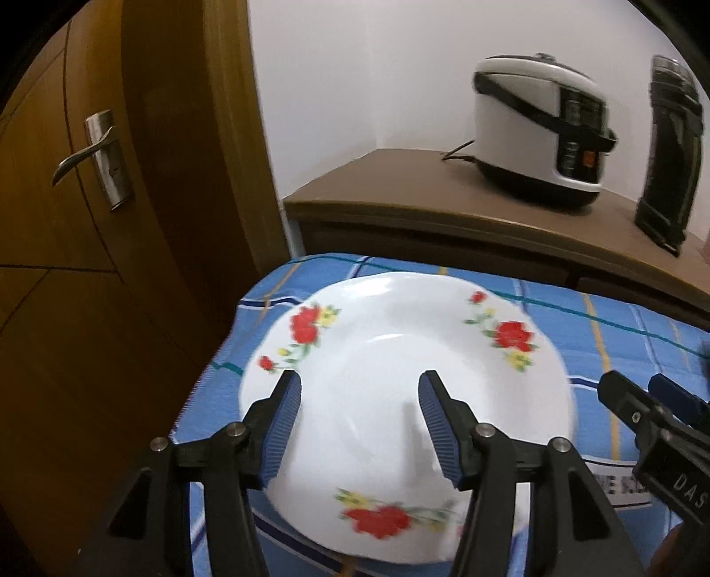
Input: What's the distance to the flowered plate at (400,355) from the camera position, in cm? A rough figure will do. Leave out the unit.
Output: 17
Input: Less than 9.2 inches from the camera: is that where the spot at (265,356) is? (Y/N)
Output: Y
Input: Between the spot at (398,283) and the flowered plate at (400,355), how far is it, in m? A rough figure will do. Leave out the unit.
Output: 0.05
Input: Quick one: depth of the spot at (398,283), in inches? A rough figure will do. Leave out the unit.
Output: 8
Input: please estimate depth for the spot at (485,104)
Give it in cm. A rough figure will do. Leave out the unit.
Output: 25
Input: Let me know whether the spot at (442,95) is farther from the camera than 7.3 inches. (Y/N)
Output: Y
